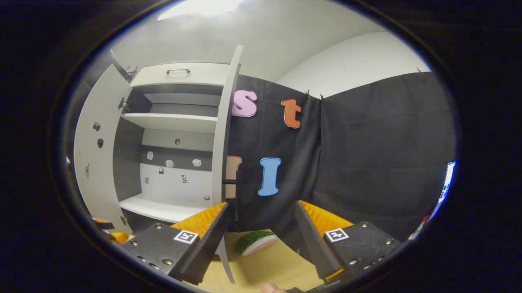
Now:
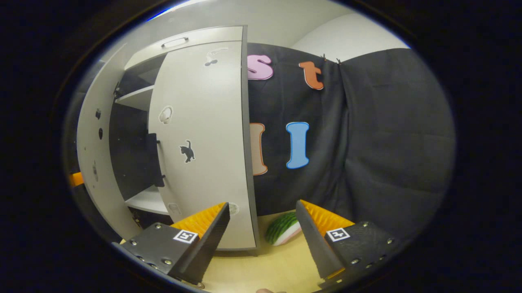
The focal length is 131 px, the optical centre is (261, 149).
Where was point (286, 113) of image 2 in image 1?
[262, 149]
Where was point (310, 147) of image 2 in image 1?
[280, 179]
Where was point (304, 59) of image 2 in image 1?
[288, 96]
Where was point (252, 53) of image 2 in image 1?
[241, 88]
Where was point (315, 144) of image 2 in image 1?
[286, 176]
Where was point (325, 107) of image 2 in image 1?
[299, 144]
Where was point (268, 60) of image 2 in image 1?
[255, 97]
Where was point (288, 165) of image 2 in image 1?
[259, 193]
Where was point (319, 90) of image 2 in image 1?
[296, 129]
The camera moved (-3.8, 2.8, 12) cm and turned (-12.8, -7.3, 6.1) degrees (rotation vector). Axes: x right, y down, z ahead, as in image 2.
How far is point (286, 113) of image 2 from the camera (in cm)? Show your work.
Same point in image 1: (262, 149)
Lens distortion: too large to triangulate
Estimated depth ~ 68.5 cm
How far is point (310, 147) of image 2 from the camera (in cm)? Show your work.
Same point in image 1: (280, 179)
Lens distortion: too large to triangulate
Estimated depth ~ 74.3 cm
